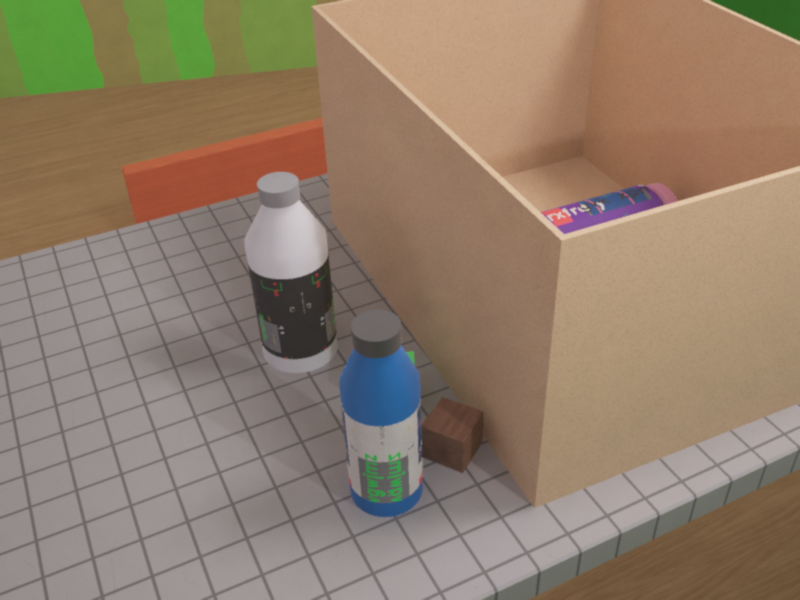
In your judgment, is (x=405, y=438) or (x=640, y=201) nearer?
(x=405, y=438)

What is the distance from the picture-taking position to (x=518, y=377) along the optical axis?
55.0cm

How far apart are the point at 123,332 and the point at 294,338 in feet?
0.566

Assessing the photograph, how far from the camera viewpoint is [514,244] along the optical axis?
0.502 meters

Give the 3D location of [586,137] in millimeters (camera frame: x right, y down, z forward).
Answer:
(204, -178, 941)

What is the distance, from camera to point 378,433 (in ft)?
1.747

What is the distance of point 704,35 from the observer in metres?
0.731

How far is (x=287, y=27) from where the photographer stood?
10.240 ft

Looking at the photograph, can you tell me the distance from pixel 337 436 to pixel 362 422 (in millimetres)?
119

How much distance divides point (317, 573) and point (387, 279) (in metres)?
0.284

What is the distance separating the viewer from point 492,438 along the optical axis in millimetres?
623

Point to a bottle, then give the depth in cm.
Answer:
(290, 278), 64.1 cm

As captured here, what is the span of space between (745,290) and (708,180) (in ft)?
0.861

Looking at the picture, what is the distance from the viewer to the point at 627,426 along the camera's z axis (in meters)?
0.575

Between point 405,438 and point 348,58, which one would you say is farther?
point 348,58

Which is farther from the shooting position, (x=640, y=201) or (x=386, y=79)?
(x=640, y=201)

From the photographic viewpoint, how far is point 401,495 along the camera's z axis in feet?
1.879

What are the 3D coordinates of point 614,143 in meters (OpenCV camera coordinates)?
(0.223, -0.163, 0.895)
